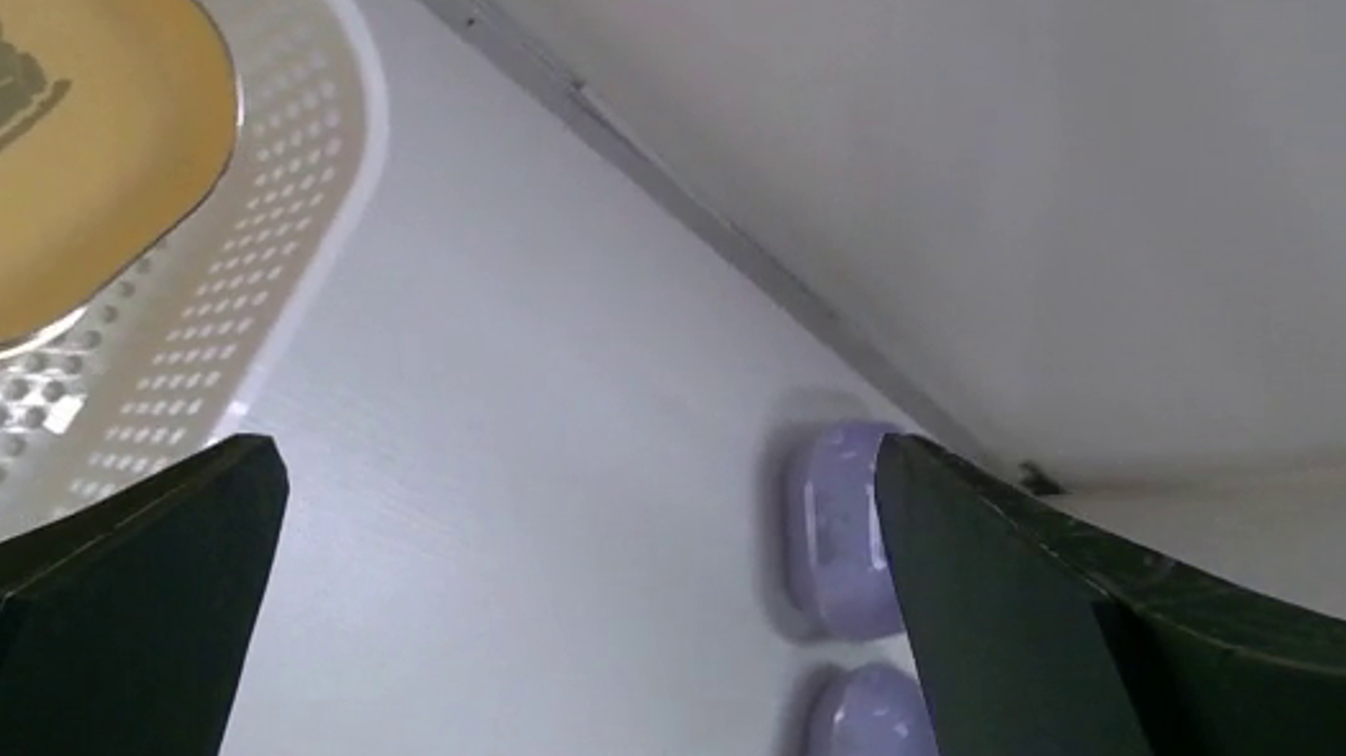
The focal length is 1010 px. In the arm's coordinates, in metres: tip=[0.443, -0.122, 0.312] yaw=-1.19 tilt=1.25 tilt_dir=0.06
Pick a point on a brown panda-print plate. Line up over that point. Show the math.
Brown panda-print plate: at (11, 88)
Going straight down, the gripper lands at: (47, 530)
Offset right in the picture ≈ -0.038 m
Offset up in the picture ≈ 0.144 m
Picture right, in the arm's axes = (cos(yaw), sin(yaw)) = (cos(-1.19), sin(-1.19)) = (0.372, -0.928)
Picture up, in the arm's axes = (-sin(yaw), cos(yaw)) = (0.928, 0.372)
Move = offset right × picture right + offset up × picture up = -0.038 × (0.372, -0.928) + 0.144 × (0.928, 0.372) = (0.119, 0.089) m
Target = tip + move = (0.443, -0.122) + (0.119, 0.089) = (0.562, -0.033) m
Distance to move = √(0.119² + 0.089²) = 0.149 m
Lined up already (within 0.02 m)? 0.149 ≥ 0.02, so no
